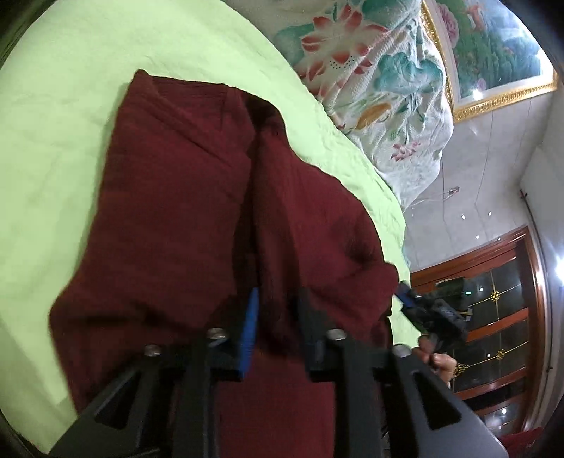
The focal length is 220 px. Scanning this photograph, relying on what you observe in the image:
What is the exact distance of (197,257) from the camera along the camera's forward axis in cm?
11.3

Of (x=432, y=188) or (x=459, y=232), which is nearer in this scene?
(x=432, y=188)

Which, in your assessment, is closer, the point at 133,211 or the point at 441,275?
the point at 133,211

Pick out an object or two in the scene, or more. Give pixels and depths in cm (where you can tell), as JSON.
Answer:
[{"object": "light green bed sheet", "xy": [63, 123]}, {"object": "framed painting", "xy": [493, 49]}, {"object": "wooden cabinet", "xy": [493, 300]}, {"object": "floral quilt", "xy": [380, 88], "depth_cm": 39.6}, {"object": "dark red knitted garment", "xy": [176, 196], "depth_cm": 11.0}]

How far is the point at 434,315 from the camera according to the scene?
9.84 inches

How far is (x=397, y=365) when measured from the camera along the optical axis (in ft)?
0.184

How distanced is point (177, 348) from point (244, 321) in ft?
0.095

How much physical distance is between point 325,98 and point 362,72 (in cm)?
10.8

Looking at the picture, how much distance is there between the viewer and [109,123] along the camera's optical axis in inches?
3.65

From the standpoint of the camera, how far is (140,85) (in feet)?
0.329

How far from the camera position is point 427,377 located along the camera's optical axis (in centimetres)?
4.8

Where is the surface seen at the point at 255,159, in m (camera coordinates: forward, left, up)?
(0.173, 0.018, 0.063)

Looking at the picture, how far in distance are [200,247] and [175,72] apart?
157 mm

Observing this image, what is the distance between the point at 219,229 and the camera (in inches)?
5.11

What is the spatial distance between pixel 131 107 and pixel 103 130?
23 mm

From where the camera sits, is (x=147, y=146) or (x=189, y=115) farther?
(x=189, y=115)

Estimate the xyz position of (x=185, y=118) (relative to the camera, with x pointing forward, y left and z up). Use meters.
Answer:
(0.125, 0.063, 0.081)

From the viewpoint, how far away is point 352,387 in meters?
0.049
